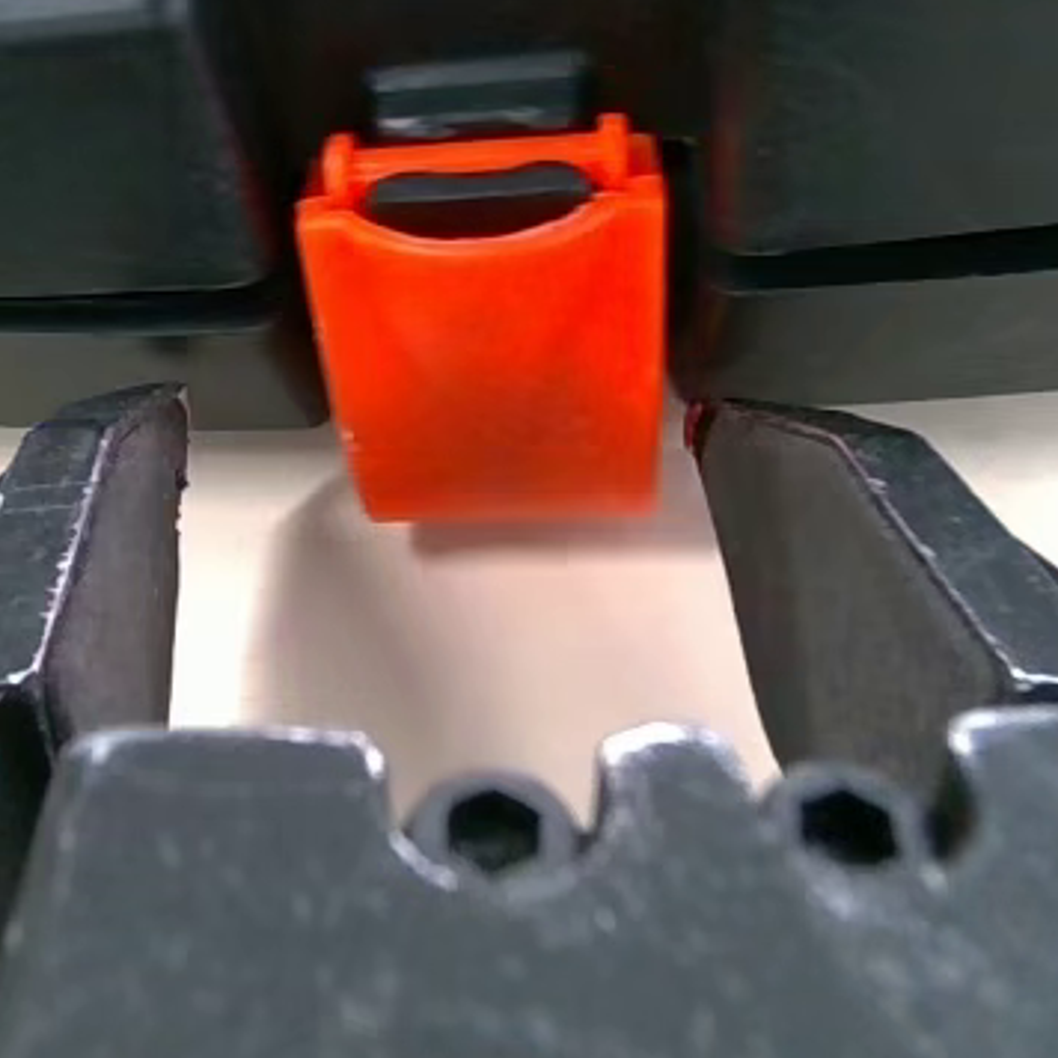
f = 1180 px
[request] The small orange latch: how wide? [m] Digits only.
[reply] 0.026
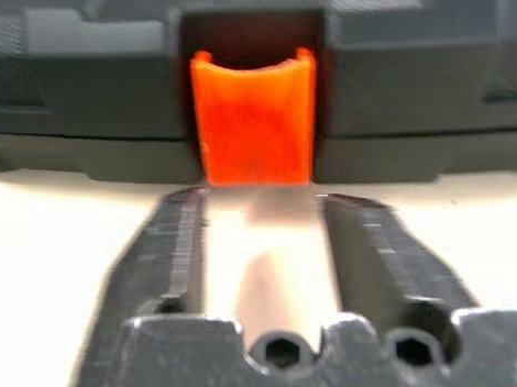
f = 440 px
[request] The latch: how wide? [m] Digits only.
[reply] 0.029
